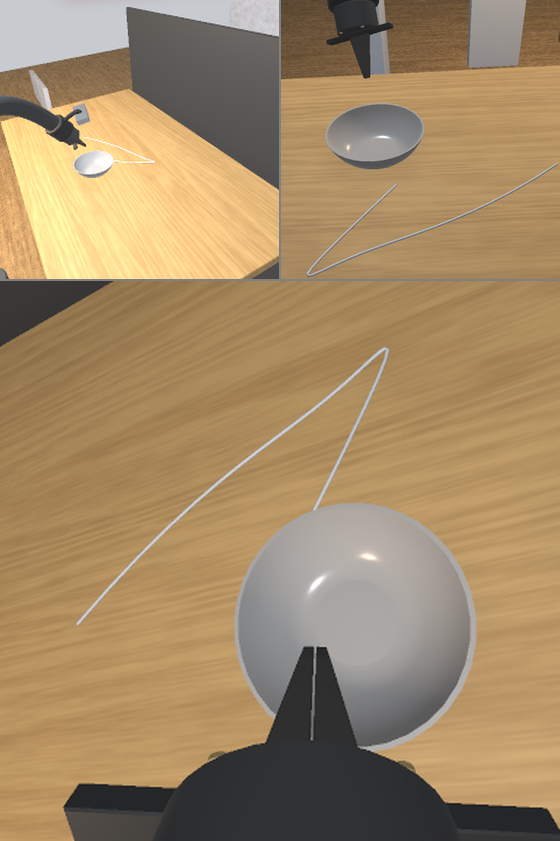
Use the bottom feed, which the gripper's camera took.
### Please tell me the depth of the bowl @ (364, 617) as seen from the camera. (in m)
approx. 0.246 metres

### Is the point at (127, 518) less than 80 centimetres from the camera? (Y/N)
Y

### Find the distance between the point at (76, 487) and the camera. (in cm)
approx. 40.7 centimetres

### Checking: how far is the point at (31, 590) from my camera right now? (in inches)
approx. 15.7 inches

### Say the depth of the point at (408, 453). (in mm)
approx. 262 millimetres

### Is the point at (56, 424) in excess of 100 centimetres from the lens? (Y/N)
N

